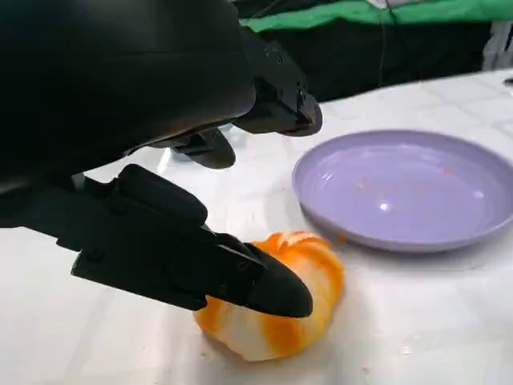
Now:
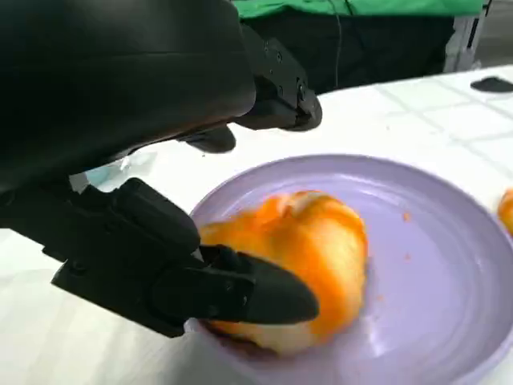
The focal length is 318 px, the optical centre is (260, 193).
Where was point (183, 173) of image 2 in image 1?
[270, 148]
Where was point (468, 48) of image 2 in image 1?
[505, 50]
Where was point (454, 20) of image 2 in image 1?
[491, 25]
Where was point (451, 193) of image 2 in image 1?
[481, 152]
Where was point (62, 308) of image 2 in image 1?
[213, 223]
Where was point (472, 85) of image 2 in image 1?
[506, 81]
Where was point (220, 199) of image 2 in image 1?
[310, 159]
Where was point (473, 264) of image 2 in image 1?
[495, 194]
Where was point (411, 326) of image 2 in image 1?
[451, 227]
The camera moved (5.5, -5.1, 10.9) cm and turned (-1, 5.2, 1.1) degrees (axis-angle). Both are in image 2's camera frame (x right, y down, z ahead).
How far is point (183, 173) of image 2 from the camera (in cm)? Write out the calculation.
Same point in image 1: (270, 148)
Lens distortion: small
With the camera's turn undone = (270, 148) rotated by (1, -5.2, -1.1) degrees = (240, 142)
Disparity in x = 240 − 183 = 57 px
Pixels from centre = 240 − 260 = -20 px
Depth = (focal length × move right − pixels from centre × move ahead) / disparity = (318 × 5.5 − (-20) × 10.9) / 57 = (1749 − (-218)) / 57 = 1967 / 57 = 34.5 cm
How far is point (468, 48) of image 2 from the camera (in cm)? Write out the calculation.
Same point in image 1: (505, 50)
Lens distortion: small
With the camera's turn undone = (505, 50) rotated by (1, -5.2, -1.1) degrees = (461, 48)
Disparity in x = 461 − 468 = -7 px, too small to triangulate
Estimated depth ≈ 76.0 cm
